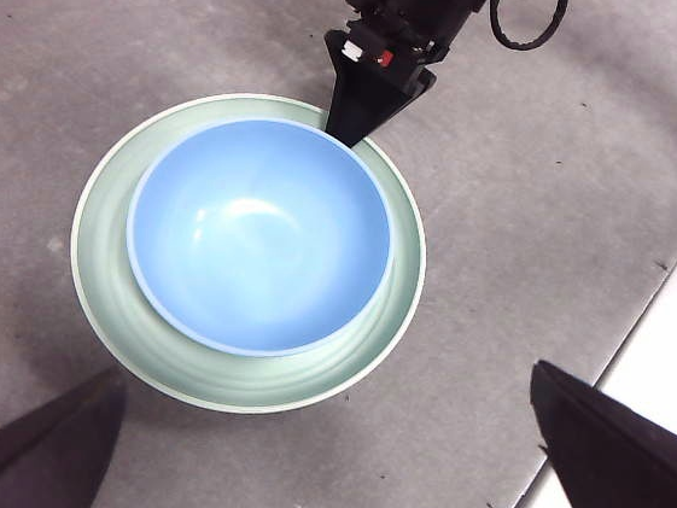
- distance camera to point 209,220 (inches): 12.6
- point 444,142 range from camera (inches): 16.5
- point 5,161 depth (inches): 13.9
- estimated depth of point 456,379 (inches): 12.7
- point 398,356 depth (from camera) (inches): 12.7
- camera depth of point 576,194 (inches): 16.3
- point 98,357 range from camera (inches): 11.7
